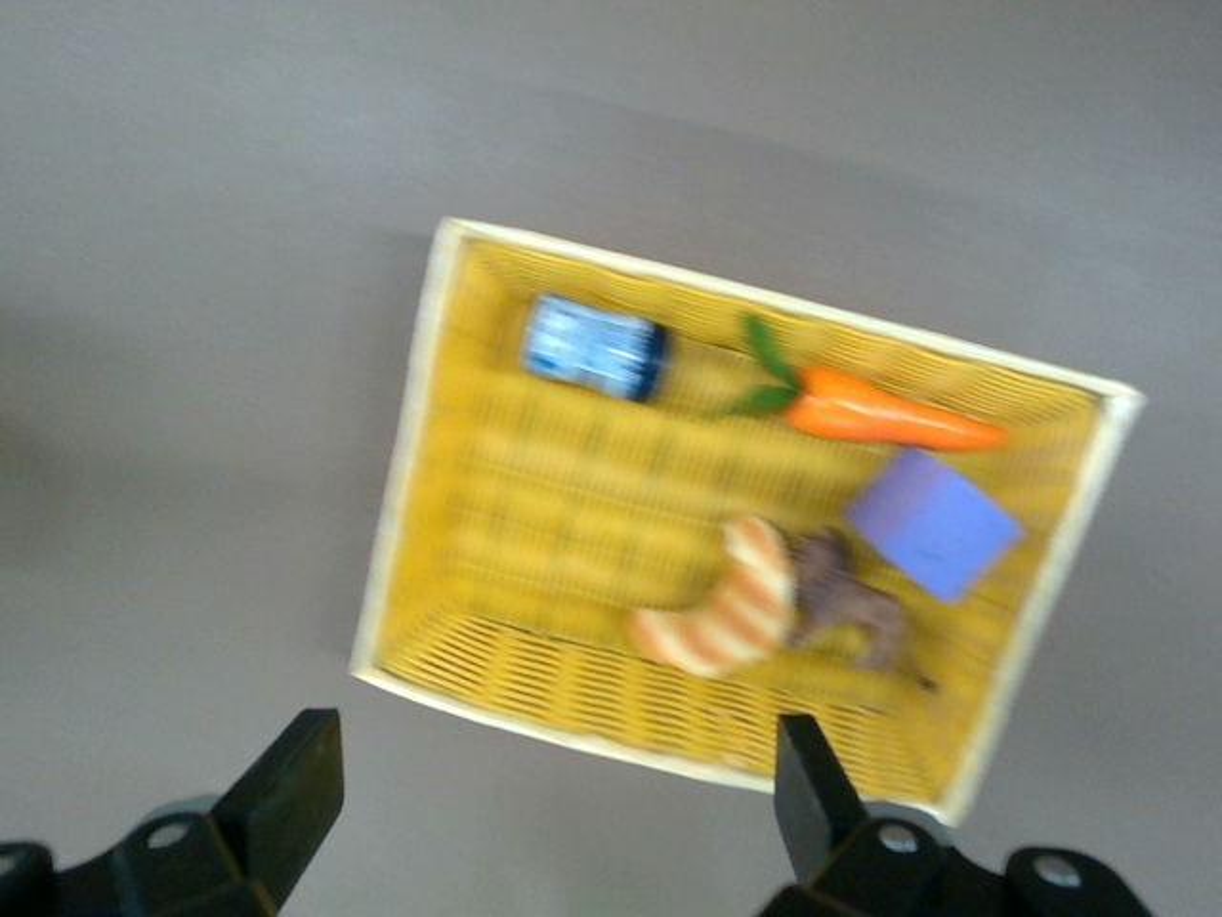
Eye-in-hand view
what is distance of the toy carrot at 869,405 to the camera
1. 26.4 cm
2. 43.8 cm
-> 2.
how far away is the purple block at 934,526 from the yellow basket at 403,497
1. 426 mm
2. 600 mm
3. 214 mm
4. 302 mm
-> 4.
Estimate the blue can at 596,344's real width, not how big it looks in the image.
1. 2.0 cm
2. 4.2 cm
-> 2.
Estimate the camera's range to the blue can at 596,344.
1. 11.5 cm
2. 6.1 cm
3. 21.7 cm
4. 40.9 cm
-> 4.
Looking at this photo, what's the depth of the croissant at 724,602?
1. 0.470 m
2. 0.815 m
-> 1.
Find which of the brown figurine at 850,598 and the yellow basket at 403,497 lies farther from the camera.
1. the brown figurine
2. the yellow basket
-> 1.
